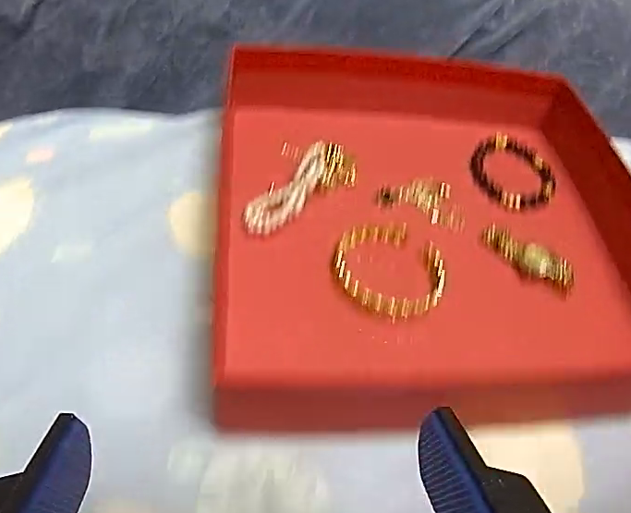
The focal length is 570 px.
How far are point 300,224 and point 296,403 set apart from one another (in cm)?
12.9

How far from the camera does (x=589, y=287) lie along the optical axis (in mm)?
307

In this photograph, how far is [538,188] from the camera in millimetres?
362

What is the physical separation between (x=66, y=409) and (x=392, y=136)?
0.875 feet

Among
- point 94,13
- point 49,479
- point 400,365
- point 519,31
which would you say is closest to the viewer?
point 49,479

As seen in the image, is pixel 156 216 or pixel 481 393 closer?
pixel 481 393

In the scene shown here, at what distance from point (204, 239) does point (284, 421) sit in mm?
117

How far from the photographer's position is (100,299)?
261 mm

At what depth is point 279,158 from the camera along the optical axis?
1.141 feet

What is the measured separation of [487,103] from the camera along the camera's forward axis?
389mm

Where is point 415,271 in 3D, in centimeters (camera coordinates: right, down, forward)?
(5.3, 0.8, 29.8)

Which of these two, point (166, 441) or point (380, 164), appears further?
point (380, 164)

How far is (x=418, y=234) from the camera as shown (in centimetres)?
31.9

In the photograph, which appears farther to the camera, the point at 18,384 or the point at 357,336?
the point at 357,336

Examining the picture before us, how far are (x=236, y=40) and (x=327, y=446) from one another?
0.633m

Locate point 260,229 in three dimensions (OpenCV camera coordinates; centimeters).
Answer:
(-2.8, -1.4, 30.0)

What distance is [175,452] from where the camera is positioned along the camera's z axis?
21.6 centimetres

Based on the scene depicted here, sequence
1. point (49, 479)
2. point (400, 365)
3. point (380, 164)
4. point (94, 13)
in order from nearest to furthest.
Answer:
point (49, 479)
point (400, 365)
point (380, 164)
point (94, 13)

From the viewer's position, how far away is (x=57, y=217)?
0.291 metres

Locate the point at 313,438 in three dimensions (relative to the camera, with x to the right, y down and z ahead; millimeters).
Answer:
(0, 75, 228)

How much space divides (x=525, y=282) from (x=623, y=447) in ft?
0.347

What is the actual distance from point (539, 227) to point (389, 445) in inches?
7.03

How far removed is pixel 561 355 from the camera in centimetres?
27.4
